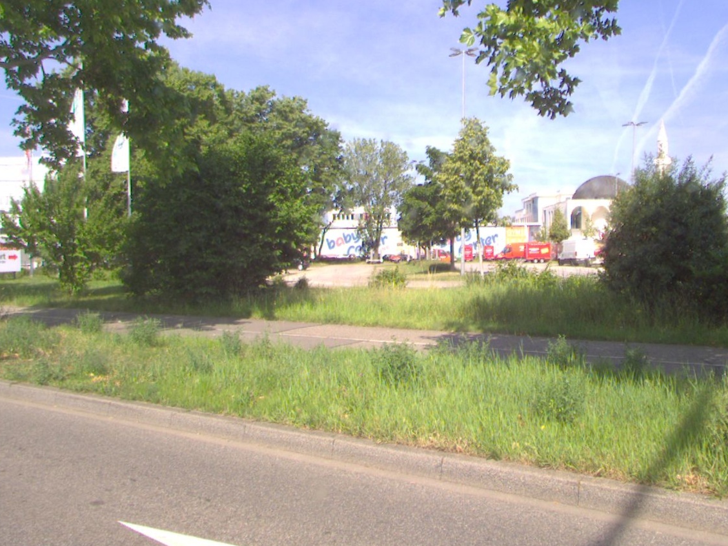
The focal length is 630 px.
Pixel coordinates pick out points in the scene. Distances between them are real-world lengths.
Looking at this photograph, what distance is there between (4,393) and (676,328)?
11126 mm

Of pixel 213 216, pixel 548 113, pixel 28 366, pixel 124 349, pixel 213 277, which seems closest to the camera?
pixel 548 113

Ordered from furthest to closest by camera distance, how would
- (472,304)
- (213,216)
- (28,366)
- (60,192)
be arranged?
(60,192), (213,216), (472,304), (28,366)

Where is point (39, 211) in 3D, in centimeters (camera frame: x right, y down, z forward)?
(-1185, -218, 2428)

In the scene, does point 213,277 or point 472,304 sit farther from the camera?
point 213,277

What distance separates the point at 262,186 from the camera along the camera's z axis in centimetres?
1939

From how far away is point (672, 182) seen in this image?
13.1 meters

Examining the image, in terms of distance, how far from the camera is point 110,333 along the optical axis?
13.4 m

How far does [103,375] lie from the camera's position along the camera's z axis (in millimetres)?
7976

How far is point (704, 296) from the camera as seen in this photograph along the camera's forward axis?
39.3 feet

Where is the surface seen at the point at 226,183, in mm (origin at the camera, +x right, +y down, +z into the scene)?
(-4196, -2651, 19926)

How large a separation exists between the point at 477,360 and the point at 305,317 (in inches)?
361

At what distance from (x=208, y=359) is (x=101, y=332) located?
574 cm

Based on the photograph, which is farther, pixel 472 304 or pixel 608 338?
pixel 472 304

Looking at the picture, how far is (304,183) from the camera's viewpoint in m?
19.9

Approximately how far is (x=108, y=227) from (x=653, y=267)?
67.9 feet

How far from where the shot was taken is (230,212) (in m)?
18.7

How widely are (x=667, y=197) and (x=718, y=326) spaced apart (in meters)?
2.69

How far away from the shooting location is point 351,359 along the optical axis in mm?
8160

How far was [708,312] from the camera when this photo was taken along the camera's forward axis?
11797mm

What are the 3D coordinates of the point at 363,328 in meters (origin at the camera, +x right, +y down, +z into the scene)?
(0.00, 1.19, 14.34)

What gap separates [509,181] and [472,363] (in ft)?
57.3

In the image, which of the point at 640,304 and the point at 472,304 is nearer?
the point at 640,304
